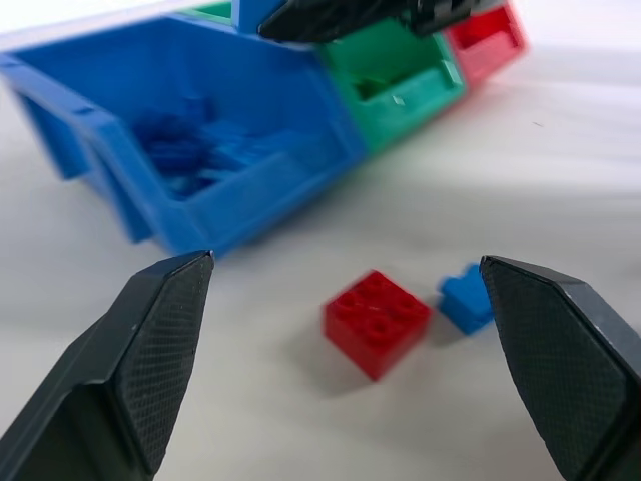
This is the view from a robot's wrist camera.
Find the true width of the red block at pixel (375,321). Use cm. 3.3
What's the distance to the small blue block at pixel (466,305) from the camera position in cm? 16.4
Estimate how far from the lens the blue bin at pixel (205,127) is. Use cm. 28.5
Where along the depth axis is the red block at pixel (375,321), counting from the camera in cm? 15.1
